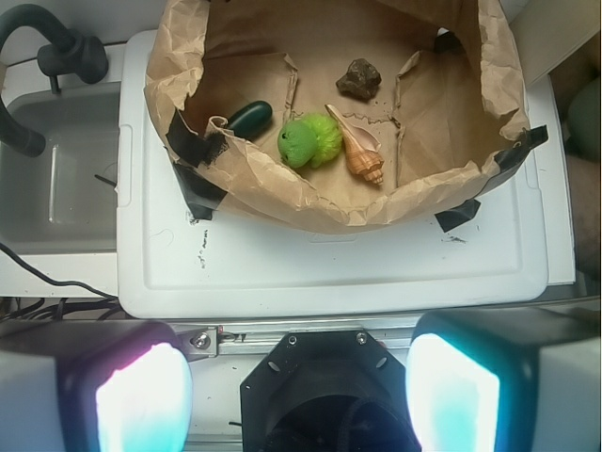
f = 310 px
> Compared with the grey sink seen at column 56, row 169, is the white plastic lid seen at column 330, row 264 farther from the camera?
No
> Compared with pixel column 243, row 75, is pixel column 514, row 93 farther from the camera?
No
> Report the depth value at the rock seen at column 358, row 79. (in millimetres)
Approx. 279 millimetres
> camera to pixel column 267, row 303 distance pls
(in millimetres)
Approx. 283 millimetres
